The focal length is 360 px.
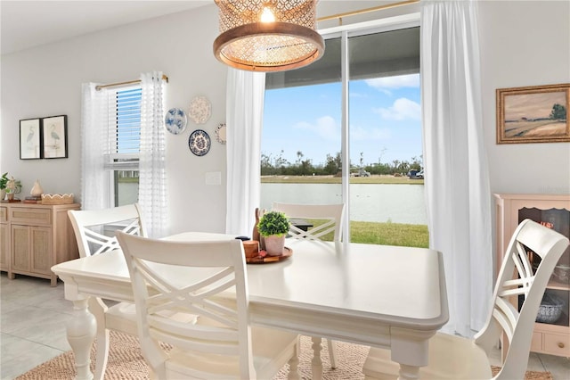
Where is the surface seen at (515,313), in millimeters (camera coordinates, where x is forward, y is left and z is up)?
(1224, -789, -423)

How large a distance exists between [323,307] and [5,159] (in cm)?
530

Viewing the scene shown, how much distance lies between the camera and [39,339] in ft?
8.29

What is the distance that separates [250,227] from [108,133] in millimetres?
2003

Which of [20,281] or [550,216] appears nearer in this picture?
[550,216]

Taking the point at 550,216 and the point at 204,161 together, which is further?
the point at 204,161

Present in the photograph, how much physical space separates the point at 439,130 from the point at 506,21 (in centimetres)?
86

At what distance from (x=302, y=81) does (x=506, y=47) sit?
154cm

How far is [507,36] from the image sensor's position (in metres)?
2.48

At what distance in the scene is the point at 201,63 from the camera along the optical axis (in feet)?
11.1

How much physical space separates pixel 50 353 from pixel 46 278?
6.09 feet

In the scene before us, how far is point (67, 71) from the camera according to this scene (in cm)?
418

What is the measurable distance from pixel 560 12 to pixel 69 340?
3.38 m

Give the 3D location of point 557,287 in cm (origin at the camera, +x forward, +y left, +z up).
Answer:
(213, -163, -58)

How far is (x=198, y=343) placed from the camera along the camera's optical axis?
1.11 metres

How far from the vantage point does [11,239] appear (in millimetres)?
4059

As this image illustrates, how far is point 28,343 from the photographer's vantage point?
2.46 meters

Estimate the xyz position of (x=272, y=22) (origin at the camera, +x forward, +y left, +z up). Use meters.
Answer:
(1.26, 0.04, 0.59)

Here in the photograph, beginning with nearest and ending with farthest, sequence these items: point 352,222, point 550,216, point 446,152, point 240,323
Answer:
point 240,323, point 550,216, point 446,152, point 352,222

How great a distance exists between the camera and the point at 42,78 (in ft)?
14.3

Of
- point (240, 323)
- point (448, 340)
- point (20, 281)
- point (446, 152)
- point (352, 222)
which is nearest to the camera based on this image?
point (240, 323)

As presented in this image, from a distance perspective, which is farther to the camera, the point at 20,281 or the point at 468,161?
the point at 20,281

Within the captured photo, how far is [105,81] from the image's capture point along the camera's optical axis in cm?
391
